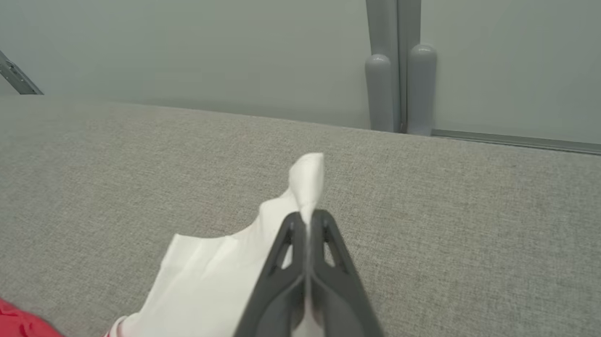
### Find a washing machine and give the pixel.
Washing machine not found.

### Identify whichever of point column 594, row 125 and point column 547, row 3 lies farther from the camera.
Point column 594, row 125.

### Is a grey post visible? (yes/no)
Yes.

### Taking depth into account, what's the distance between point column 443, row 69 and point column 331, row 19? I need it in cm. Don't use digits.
Seventeen centimetres.

